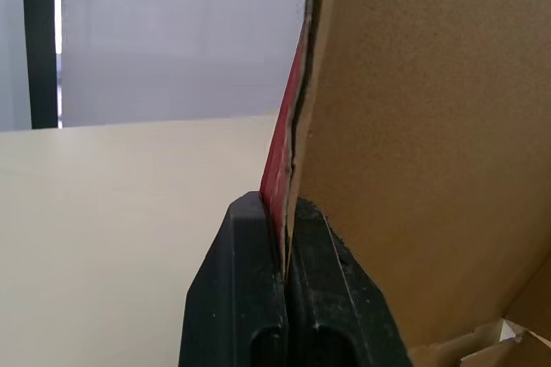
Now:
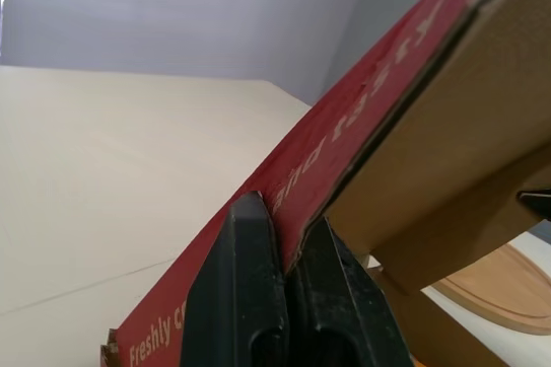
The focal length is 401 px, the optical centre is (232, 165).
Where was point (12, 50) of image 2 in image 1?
[73, 114]
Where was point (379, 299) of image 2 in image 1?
on the gripper
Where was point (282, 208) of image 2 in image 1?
on the gripper
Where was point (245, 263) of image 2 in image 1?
on the gripper
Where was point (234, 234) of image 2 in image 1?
on the gripper
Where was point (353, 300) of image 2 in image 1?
on the gripper
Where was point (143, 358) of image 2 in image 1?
out of view
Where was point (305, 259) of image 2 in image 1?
on the gripper
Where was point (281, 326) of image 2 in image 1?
on the gripper
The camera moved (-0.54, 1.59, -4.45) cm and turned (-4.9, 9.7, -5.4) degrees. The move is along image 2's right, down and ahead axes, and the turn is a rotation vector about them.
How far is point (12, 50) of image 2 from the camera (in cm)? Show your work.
Same point in image 1: (73, 114)
Lens distortion: small
With the camera's turn undone = (73, 114) rotated by (4.9, -9.7, 5.4) degrees = (-8, 53)
Disparity in x = -8 - 12 = -20 px
Pixels from centre = -8 - 232 = -240 px
Depth = (focal length · move right - pixels from centre · move ahead) / disparity = (401 · (-0.54) - (-240) · (-4.45)) / (-20) = (-216.54 - 1068) / (-20) = -1284.54 / (-20) = 64.2 cm
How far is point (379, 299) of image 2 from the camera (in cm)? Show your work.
Same point in image 1: it moves with the camera, so can't triangulate
Estimated depth ≈ 6.4 cm
